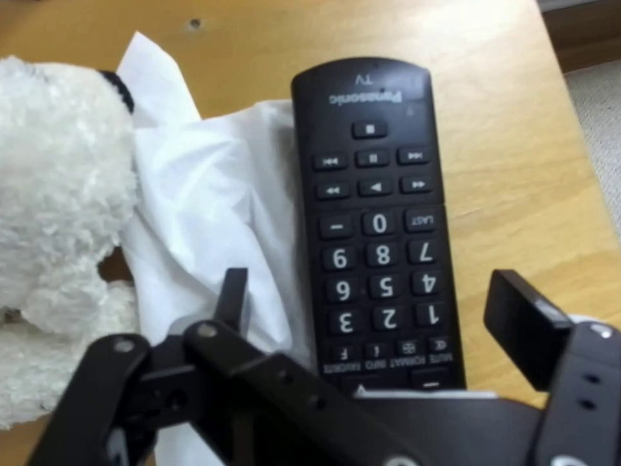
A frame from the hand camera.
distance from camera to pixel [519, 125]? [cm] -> The camera is separated from pixel [519, 125] by 19.8 centimetres.
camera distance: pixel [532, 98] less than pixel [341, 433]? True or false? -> False.
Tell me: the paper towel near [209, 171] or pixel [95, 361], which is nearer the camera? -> Looking at the paper towel near [209, 171] and pixel [95, 361], the camera sits closer to pixel [95, 361].
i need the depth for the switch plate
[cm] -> No switch plate in view, so I can't say.
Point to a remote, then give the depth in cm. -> [374, 213], 16.1 centimetres
